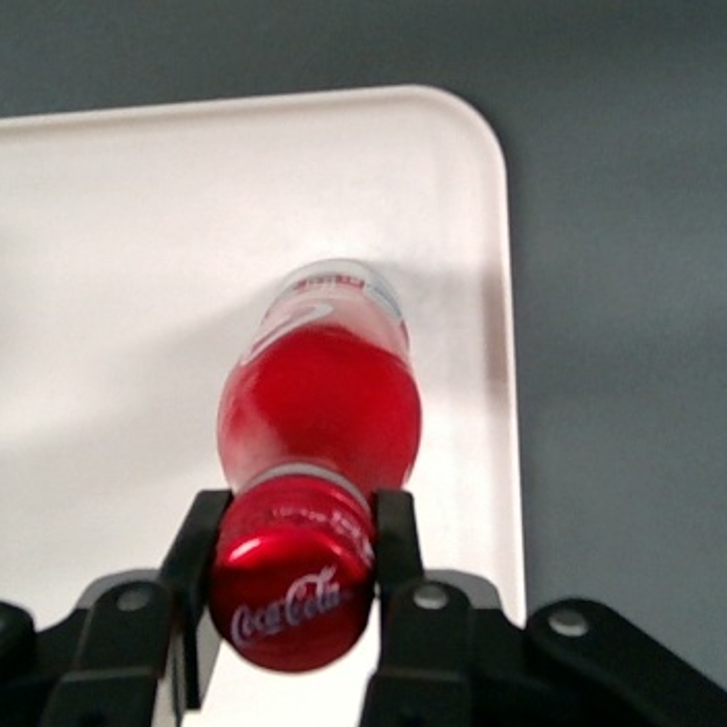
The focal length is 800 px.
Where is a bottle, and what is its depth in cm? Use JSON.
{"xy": [322, 400], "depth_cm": 17.6}
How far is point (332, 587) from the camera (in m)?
0.124
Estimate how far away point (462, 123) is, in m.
0.298
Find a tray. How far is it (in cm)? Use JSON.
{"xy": [46, 286], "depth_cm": 30.6}
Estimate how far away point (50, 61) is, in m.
0.301
